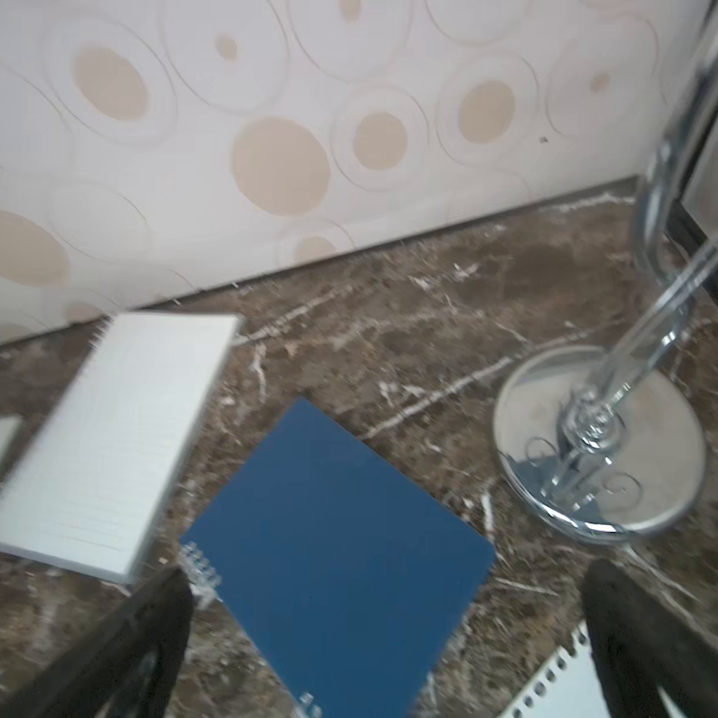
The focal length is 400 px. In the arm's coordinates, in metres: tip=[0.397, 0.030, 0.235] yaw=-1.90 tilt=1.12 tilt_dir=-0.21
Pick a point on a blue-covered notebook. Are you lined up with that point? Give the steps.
Blue-covered notebook: at (344, 564)
Where the gripper would land if lowered vertically: (461, 645)
Error right in the image ≈ -0.082 m
Error up in the image ≈ 0.048 m
Image right, in the arm's axes = (cos(yaw), sin(yaw)) = (cos(-1.90), sin(-1.90)) = (-0.323, -0.946)
Image up, in the arm's axes = (-sin(yaw), cos(yaw)) = (0.946, -0.323)
Move = error right × image right + error up × image up = -0.082 × (-0.323, -0.946) + 0.048 × (0.946, -0.323) = (0.072, 0.062) m
Goal = tip + move = (0.397, 0.030) + (0.072, 0.062) = (0.469, 0.092) m
Distance to move = √(0.072² + 0.062²) = 0.095 m
Lined up (within 0.02 m)? 0.095 ≥ 0.02, so no
